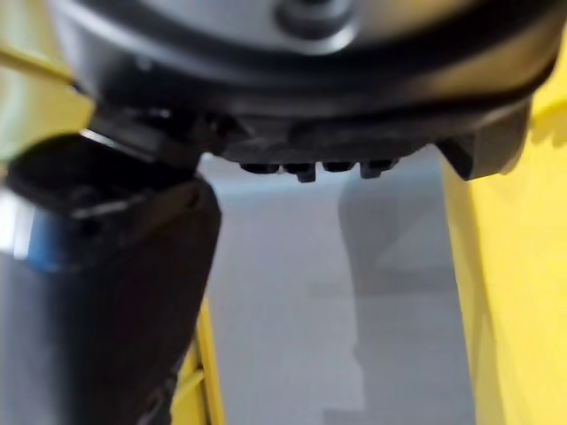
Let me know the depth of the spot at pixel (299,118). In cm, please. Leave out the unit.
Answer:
5.5
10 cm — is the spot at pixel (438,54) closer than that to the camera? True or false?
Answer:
true
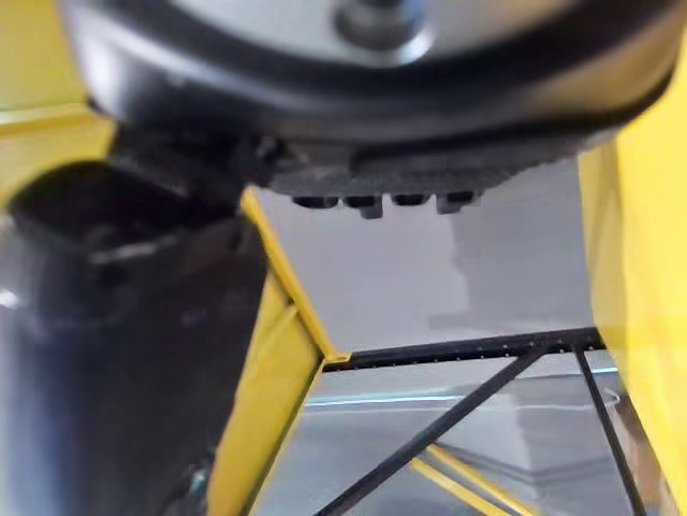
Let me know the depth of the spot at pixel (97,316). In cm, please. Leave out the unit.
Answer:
4.4
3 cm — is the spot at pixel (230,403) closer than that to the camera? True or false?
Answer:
false
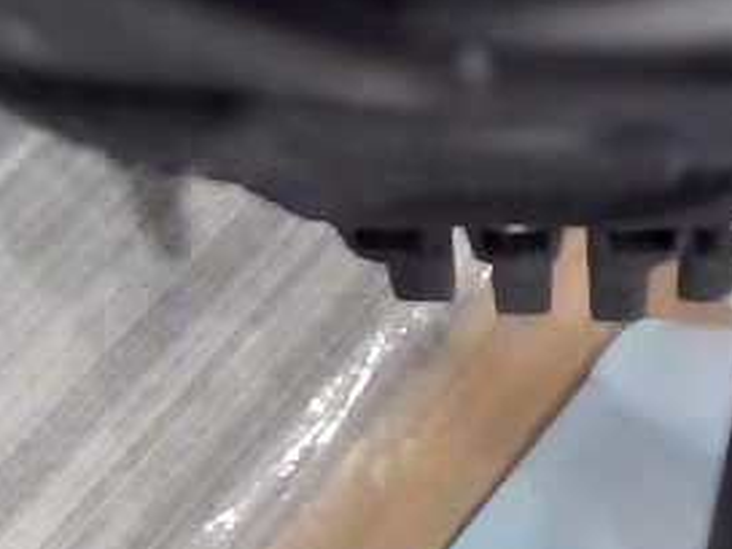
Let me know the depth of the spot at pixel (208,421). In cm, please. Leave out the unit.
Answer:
72.0
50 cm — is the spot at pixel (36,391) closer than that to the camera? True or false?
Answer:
false
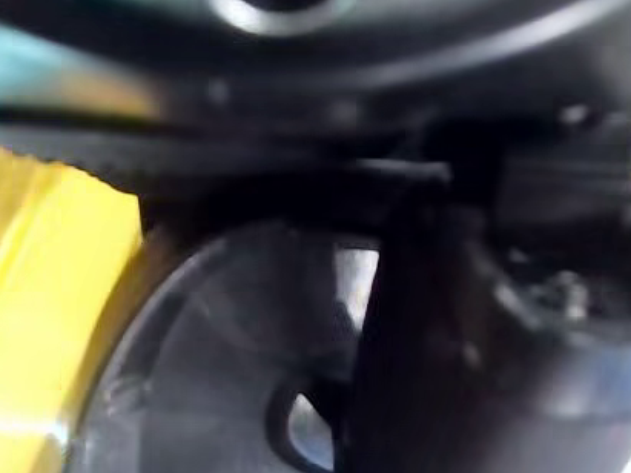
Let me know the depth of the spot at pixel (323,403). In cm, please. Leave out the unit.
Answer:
8.6
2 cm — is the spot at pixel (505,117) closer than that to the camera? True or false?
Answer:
false
